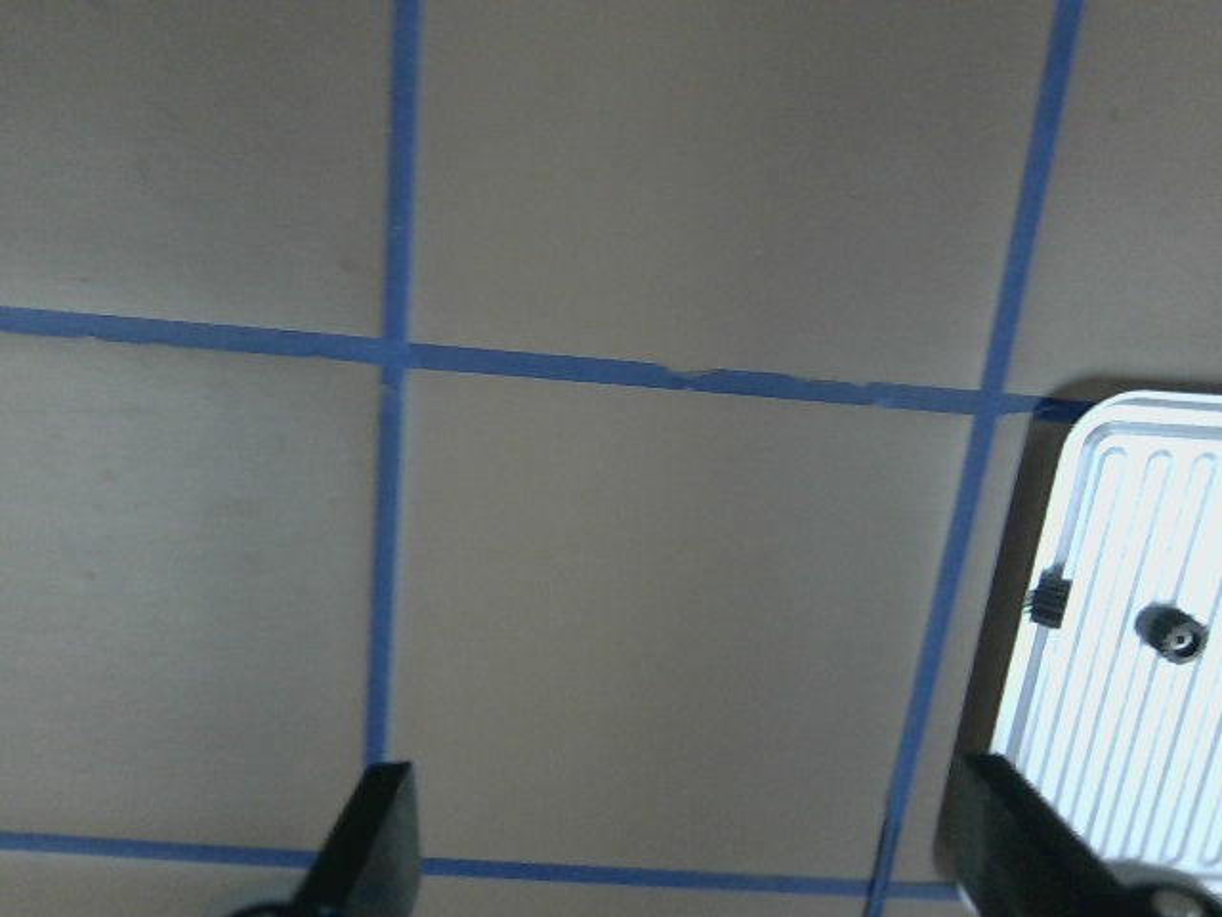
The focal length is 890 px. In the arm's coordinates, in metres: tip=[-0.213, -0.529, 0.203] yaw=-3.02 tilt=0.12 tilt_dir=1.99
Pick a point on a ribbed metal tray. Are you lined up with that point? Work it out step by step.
Ribbed metal tray: at (1110, 721)
Spot straight below the gripper: (626, 484)
Error right in the image ≈ 0.218 m
Error up in the image ≈ -0.119 m
Image right, in the arm's axes = (cos(yaw), sin(yaw)) = (cos(-3.02), sin(-3.02)) = (-0.993, -0.121)
Image up, in the arm's axes = (-sin(yaw), cos(yaw)) = (0.121, -0.993)
Move = error right · image right + error up · image up = 0.218 · (-0.993, -0.121) + (-0.119) · (0.121, -0.993) = (-0.231, 0.092) m
Target = tip + move = (-0.213, -0.529) + (-0.231, 0.092) = (-0.444, -0.437) m
Distance to move = √((-0.231)² + 0.092²) = 0.249 m
Lined up (within 0.02 m)? 0.249 ≥ 0.02, so no
